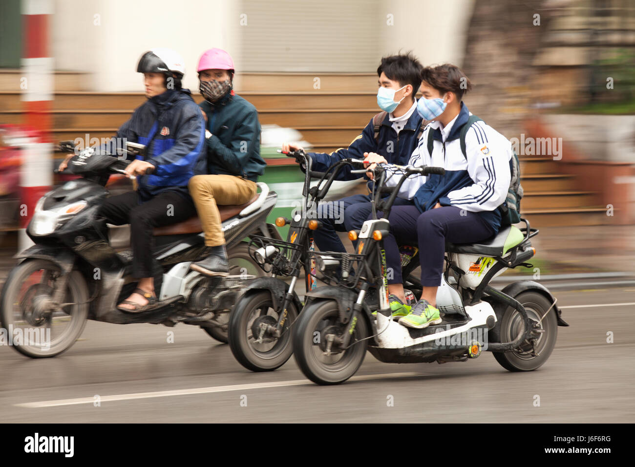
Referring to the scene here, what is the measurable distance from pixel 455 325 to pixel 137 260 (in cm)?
231

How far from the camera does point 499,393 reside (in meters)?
10.8

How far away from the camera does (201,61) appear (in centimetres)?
1269

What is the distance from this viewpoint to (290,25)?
31.8 meters

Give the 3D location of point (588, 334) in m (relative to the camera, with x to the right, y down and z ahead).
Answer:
(2.26, 0.84, 14.74)

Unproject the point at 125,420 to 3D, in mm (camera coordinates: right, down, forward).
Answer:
(-1013, 990, 9328)

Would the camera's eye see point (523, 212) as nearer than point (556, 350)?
No

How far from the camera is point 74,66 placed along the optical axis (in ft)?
90.1

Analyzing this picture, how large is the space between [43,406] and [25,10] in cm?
677

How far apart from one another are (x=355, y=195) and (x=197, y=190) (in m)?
1.11

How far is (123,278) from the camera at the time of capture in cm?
1224

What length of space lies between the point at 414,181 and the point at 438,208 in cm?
97

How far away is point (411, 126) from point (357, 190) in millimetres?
12766

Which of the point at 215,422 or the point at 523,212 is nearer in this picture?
the point at 215,422

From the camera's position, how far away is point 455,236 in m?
11.1

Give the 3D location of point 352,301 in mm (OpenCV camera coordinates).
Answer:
(214, 409, 10672)

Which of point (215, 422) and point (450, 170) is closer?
point (215, 422)

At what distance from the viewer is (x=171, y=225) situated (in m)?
12.6

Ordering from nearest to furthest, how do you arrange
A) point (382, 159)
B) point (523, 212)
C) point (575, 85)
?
1. point (382, 159)
2. point (523, 212)
3. point (575, 85)

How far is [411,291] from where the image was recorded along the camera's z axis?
11742mm

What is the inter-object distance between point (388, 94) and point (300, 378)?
6.62 feet

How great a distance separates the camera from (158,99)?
1261cm

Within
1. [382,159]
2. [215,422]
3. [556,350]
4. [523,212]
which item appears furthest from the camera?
[523,212]
